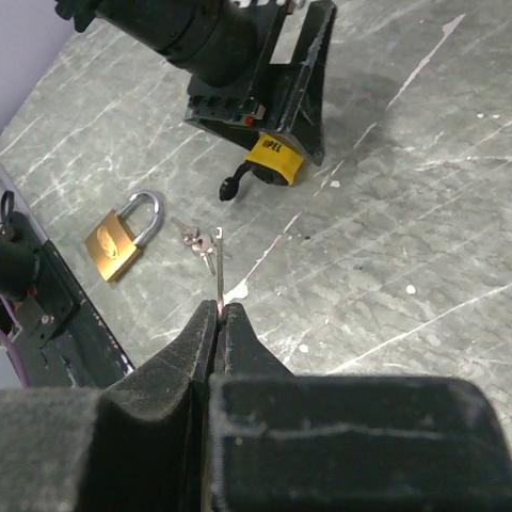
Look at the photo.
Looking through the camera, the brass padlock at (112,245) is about 0.497 metres away.
